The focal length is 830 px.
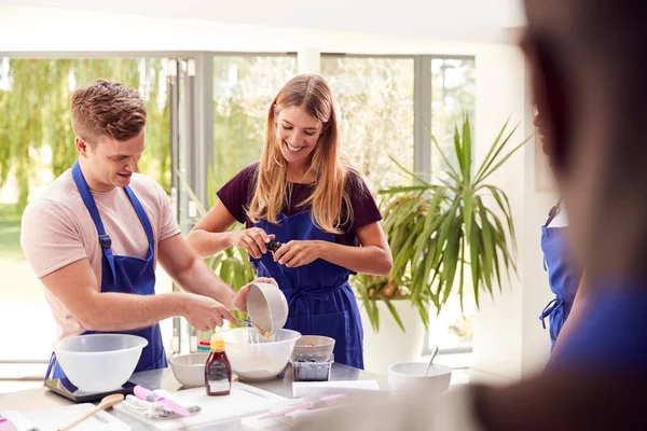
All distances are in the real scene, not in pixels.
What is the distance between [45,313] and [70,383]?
4.05 m

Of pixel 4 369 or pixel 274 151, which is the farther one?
pixel 4 369

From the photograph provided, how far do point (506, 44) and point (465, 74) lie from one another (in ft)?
19.9

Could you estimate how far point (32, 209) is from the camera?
230cm

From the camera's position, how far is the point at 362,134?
19.5 feet

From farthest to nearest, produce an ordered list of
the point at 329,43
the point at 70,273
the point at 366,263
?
the point at 329,43, the point at 366,263, the point at 70,273

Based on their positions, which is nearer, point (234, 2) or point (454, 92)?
point (234, 2)

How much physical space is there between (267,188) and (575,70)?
2.75 m

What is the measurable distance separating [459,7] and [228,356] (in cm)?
261

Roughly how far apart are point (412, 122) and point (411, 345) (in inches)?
67.0

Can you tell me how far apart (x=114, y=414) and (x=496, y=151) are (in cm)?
366

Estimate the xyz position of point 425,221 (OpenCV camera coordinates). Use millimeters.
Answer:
(639, 37, 5191)

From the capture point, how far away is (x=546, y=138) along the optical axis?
0.27m

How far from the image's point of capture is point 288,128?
114 inches

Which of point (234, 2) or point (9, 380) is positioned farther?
point (9, 380)

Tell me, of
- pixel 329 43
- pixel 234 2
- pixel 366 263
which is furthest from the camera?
pixel 329 43

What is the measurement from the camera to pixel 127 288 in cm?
242

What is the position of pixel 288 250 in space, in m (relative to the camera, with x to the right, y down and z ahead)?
(-0.12, 0.12, 2.72)

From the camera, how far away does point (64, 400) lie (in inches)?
84.0

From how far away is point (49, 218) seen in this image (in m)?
2.29

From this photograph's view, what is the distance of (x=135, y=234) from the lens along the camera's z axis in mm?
2525

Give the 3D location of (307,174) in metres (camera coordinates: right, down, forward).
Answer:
(-0.06, -0.15, 2.97)

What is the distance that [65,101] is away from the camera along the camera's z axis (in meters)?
5.86
